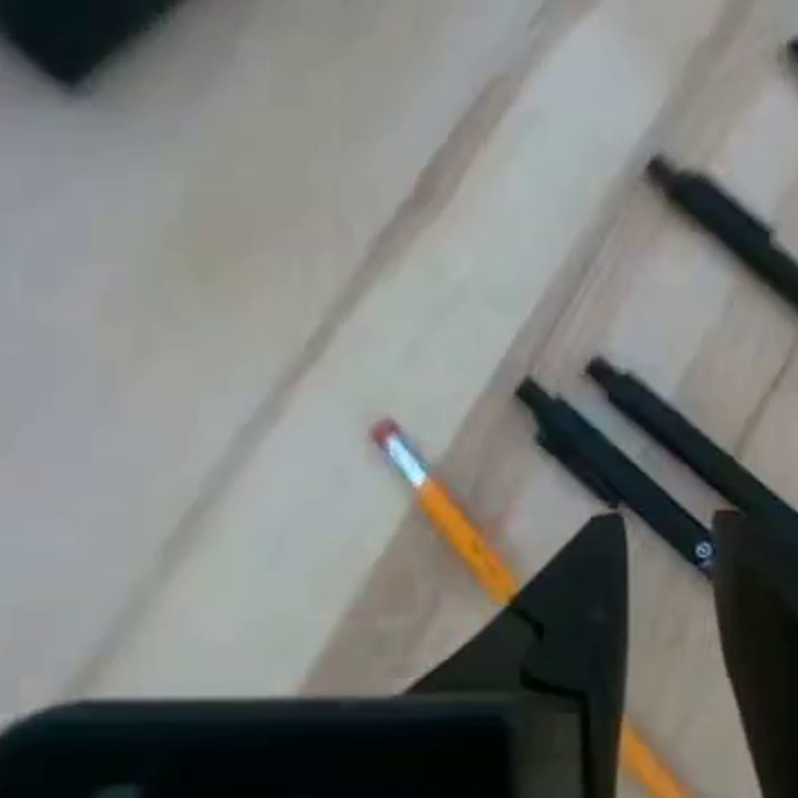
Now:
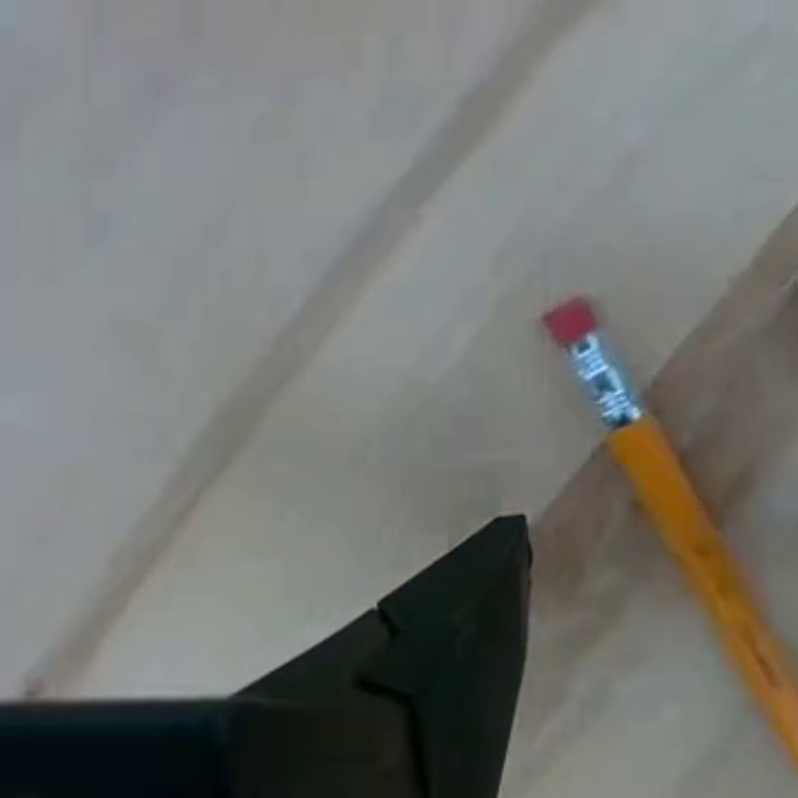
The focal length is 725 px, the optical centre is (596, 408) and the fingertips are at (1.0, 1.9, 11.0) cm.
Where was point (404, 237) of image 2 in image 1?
[287, 402]
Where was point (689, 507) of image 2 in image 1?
[470, 527]
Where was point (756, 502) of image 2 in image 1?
[512, 524]
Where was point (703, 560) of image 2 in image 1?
[483, 558]
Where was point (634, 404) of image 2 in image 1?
[428, 475]
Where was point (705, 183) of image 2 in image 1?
[451, 353]
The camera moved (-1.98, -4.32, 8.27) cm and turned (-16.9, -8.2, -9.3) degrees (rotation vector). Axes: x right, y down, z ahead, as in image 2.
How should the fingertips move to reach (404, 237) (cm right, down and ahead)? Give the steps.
In image 1: (287, 402)
Lens distortion: small
Without the rotation = (287, 402) rotated by (16.9, 8.2, 9.3) degrees = (412, 144)
Disparity in y = 144 - 237 = -93 px
Pixels from centre = 144 - 408 = -264 px
Depth = (focal length · move down - pixels from centre · move ahead) / disparity = (725 · (-4.32) - (-264) · 8.27) / (-93) = (-3132 - (-2183.28)) / (-93) = -948.72 / (-93) = 10.2 cm
Right of the camera = (x - centre x) · depth / focal length = (404 - 596) · 10.2 / 725 = -2.7 cm
Down from the camera = (y - centre y) · depth / focal length = (237 - 408) · 10.2 / 725 = -2.4 cm
Offset = (right, down, depth) - fingertips = (-2.7, -2.4, 10.2) - (1.0, 1.9, 11.0) = (-3.7, -4.3, -0.8) cm
Between the fingers? no
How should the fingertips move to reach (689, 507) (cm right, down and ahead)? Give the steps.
In image 1: (470, 527)
Lens distortion: small
Without the rotation = (470, 527) rotated by (16.9, 8.2, 9.3) degrees = (575, 299)
Disparity in y = 299 - 507 = -208 px
Pixels from centre = 299 - 408 = -109 px
Depth = (focal length · move down - pixels from centre · move ahead) / disparity = (725 · (-4.32) - (-109) · 8.27) / (-208) = (-3132 - (-901.43)) / (-208) = -2230.57 / (-208) = 10.7 cm
Right of the camera = (x - centre x) · depth / focal length = (689 - 596) · 10.7 / 725 = 1.4 cm
Down from the camera = (y - centre y) · depth / focal length = (507 - 408) · 10.7 / 725 = 1.5 cm
Offset = (right, down, depth) - fingertips = (1.4, 1.5, 10.7) - (1.0, 1.9, 11.0) = (0.4, -0.4, -0.3) cm
Between the fingers? yes
